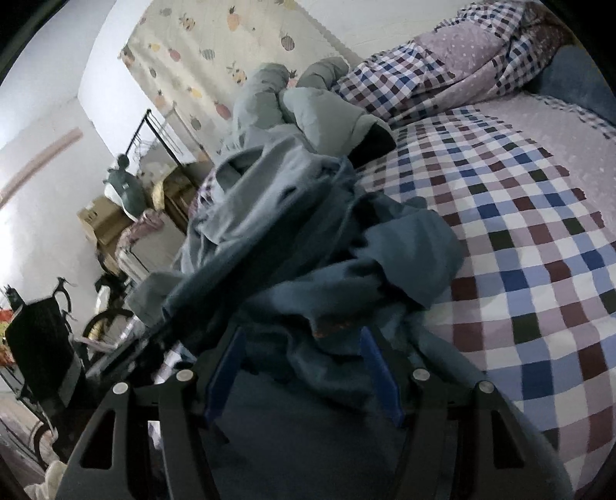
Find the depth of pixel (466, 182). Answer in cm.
Approximately 24.7 cm
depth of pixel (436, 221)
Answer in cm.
Approximately 16.0 cm
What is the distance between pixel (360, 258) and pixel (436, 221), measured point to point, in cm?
Approximately 6.9 cm
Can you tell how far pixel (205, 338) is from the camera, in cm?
Approximately 17.1 cm
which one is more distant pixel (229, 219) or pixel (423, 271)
Pixel (229, 219)
